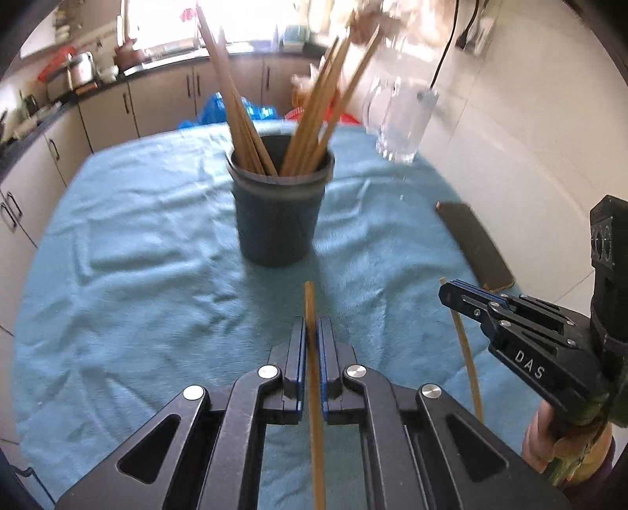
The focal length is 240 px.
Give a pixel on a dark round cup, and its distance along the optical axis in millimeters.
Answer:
[278,212], 169 millimeters

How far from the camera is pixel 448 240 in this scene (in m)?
0.297

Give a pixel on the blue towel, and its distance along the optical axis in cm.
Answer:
[137,235], 22.3 cm

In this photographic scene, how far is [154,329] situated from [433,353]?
0.844 feet

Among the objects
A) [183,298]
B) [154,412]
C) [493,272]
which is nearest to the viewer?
[154,412]

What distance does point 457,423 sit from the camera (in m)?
0.047

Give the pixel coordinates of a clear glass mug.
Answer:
(397, 118)

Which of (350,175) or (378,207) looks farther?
(350,175)

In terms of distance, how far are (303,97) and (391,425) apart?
1193 mm

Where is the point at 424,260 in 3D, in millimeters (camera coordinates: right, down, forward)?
(133, -1, 266)

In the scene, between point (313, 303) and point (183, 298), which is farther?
point (183, 298)

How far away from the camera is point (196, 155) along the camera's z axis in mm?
324

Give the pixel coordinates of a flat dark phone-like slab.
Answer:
(475, 247)

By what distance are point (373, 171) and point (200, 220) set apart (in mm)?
266

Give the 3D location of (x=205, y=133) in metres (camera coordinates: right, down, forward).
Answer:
(-0.197, -0.236, 0.369)

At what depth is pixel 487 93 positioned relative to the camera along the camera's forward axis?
0.323 m

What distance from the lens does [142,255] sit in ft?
0.687

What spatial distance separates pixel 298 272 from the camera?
23.0 cm

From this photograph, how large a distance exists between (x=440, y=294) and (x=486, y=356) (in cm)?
12.6

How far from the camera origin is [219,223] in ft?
0.820

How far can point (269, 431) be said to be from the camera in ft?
0.474
